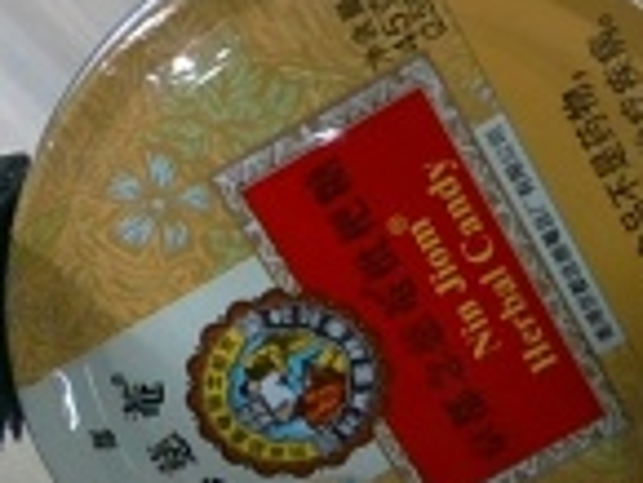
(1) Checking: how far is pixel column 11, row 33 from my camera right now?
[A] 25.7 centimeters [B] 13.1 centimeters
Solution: [A]
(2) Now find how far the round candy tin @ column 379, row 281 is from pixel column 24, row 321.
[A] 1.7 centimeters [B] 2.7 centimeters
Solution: [B]
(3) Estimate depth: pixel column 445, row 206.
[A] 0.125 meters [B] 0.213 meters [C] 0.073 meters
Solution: [C]
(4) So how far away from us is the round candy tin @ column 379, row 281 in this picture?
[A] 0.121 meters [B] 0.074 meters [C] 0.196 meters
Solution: [B]
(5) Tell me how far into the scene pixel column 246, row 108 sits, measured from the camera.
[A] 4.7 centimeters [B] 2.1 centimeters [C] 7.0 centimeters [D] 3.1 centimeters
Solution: [C]
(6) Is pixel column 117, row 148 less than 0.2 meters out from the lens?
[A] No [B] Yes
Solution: [B]
